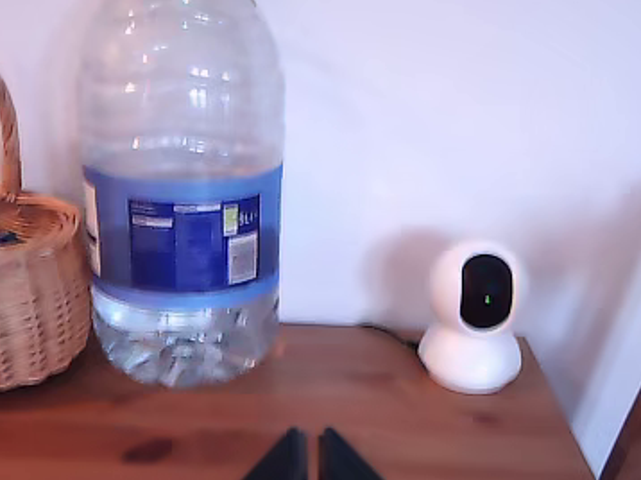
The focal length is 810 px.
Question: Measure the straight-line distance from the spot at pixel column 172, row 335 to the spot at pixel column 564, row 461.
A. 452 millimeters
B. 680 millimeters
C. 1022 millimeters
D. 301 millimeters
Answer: D.

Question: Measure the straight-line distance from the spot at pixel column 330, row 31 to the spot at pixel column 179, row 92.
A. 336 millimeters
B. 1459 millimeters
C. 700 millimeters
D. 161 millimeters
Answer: D.

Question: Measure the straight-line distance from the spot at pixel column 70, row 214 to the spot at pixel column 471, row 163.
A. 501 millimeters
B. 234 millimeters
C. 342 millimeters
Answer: C.

